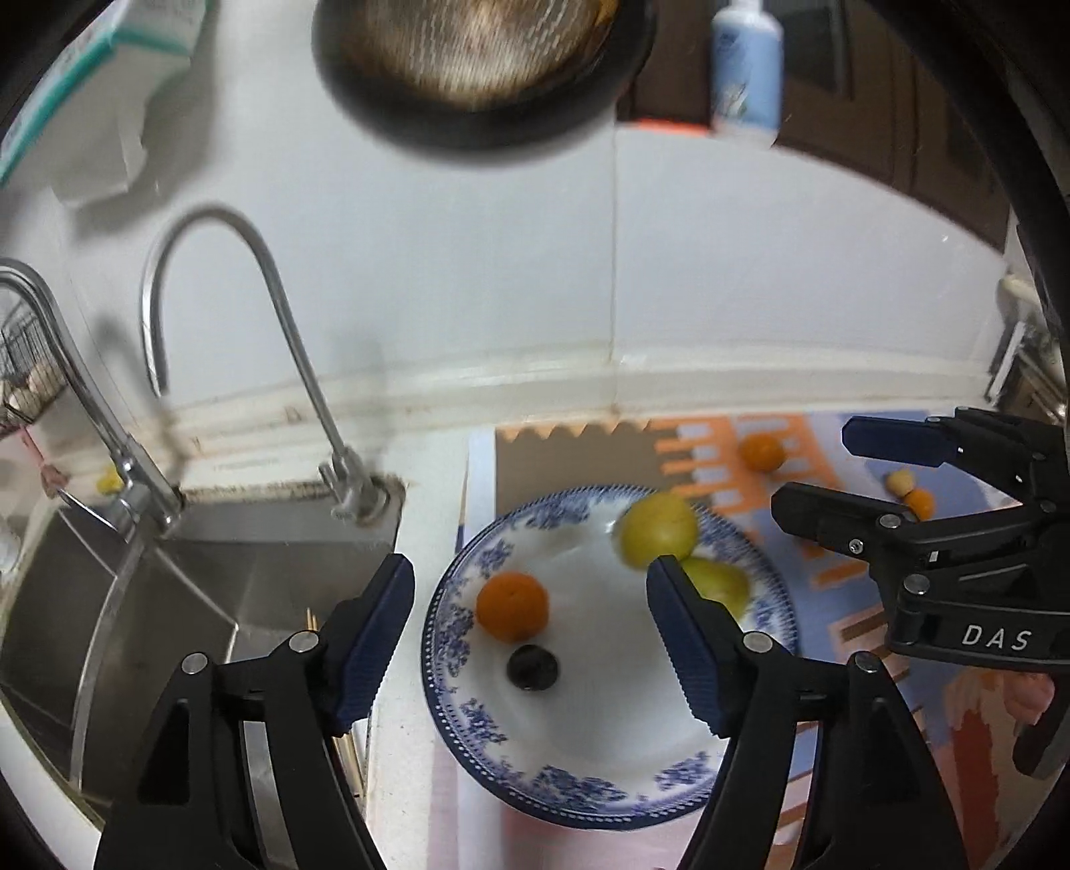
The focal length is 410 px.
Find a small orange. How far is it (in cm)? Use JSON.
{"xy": [510, 602], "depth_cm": 20.4}
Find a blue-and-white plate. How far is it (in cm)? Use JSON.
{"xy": [610, 750], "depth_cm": 16.4}
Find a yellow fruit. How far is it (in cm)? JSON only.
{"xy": [659, 524], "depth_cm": 22.2}
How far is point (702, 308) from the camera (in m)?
0.319
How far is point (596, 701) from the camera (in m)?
0.186
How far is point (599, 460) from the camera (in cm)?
32.1
